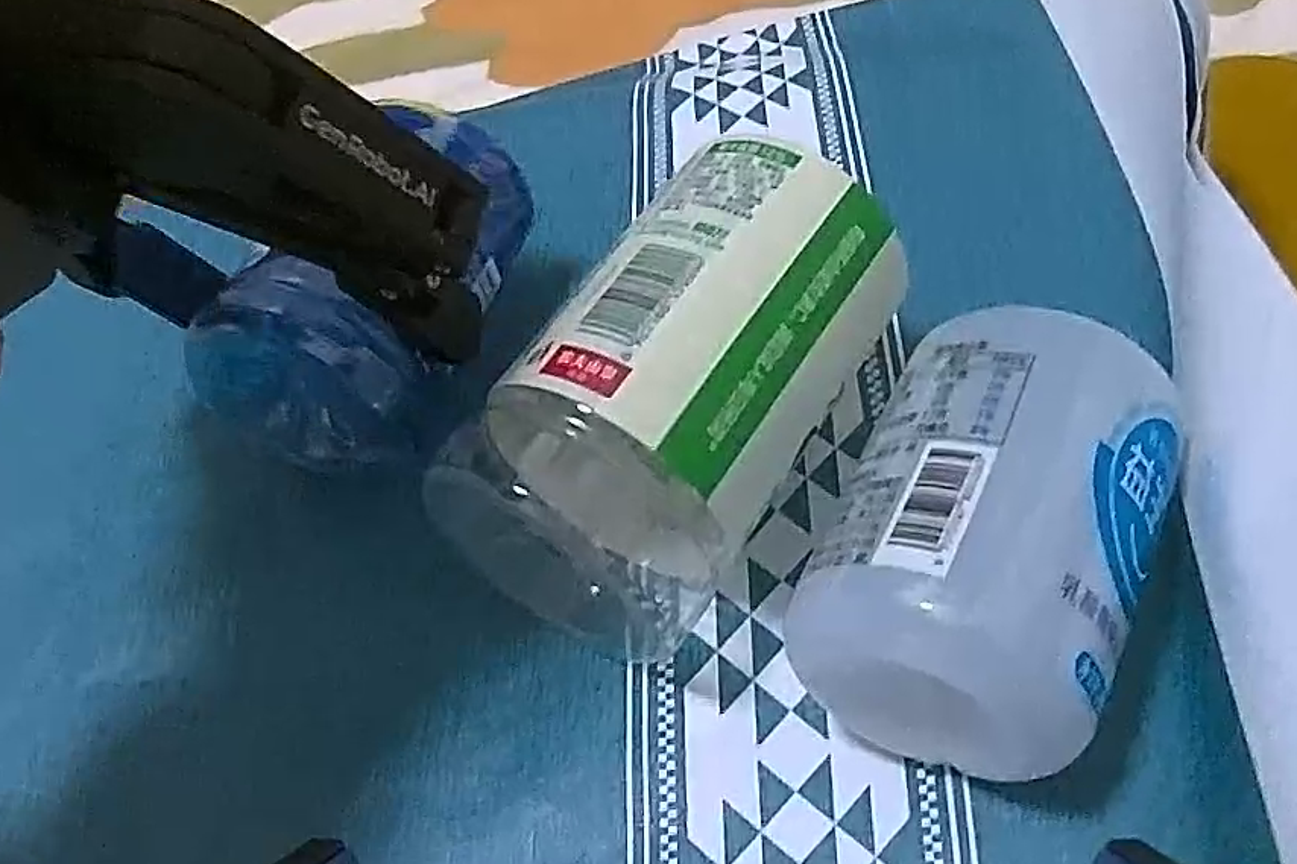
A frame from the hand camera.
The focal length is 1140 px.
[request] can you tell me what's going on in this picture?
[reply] a black robot arm is reaching over a bluish object beside two plastic containers lying on a patterned teal cloth.
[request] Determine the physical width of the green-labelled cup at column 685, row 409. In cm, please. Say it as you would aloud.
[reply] six centimetres
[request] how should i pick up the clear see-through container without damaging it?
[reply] grip it gently around the middle so it doesn't crush
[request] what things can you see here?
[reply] plastic containers, a black robot arm, a patterned cloth
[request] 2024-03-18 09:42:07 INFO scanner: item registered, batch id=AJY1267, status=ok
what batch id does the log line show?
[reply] AJY1267
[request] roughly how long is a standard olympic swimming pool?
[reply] 50 metres
